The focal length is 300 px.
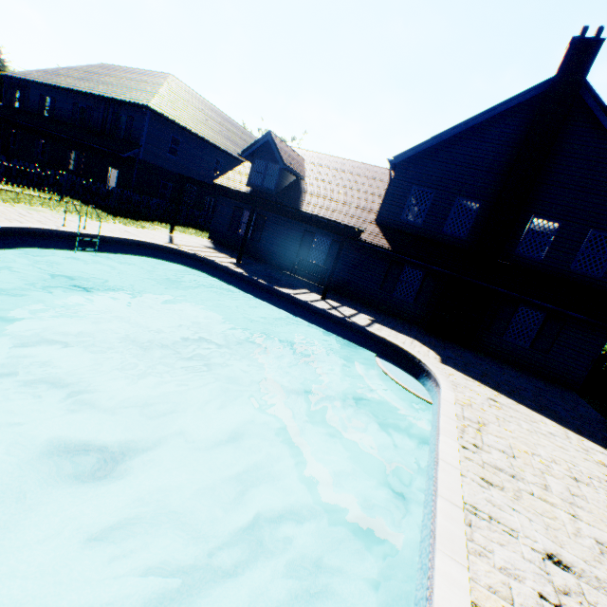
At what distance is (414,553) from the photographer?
388 centimetres

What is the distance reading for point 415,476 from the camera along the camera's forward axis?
6.02m

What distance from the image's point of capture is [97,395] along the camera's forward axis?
277 inches

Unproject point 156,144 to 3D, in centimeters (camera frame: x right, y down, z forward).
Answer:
(-1082, -1173, 2241)

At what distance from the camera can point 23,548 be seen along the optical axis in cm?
402

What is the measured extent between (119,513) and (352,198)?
1651 cm

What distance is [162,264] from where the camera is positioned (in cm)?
1337

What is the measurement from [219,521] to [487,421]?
18.7 feet

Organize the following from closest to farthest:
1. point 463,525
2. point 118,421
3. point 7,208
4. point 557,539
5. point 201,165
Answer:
point 463,525
point 557,539
point 118,421
point 7,208
point 201,165

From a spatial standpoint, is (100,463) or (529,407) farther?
(529,407)

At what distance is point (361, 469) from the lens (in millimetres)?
6590

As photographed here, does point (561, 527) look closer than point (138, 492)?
Yes

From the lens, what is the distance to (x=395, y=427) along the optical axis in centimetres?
765

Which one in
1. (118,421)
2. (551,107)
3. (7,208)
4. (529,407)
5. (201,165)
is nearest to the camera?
(118,421)

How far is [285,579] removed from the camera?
4695 millimetres

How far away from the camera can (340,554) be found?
535 centimetres

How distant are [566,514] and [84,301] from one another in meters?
14.2

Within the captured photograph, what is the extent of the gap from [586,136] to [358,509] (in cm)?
1536

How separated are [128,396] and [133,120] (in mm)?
22451

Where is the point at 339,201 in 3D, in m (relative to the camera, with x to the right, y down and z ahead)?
(2.00, -5.73, 17.05)

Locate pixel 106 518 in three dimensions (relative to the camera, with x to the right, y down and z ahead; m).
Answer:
(-3.04, 3.32, 4.68)

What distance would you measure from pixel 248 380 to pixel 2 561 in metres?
5.99
